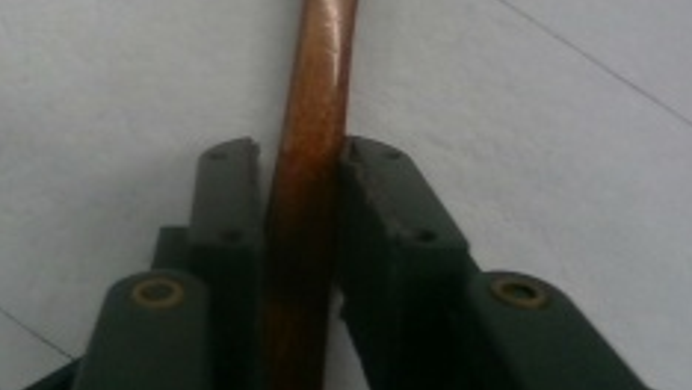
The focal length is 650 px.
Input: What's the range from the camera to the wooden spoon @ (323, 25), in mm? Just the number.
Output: 90
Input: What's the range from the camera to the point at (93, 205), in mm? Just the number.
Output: 108
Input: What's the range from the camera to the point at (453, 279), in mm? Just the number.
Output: 75
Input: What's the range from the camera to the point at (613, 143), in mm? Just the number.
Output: 121
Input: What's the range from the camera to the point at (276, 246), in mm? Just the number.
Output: 91
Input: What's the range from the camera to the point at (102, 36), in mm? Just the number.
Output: 107
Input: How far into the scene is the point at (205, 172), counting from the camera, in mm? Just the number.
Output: 84
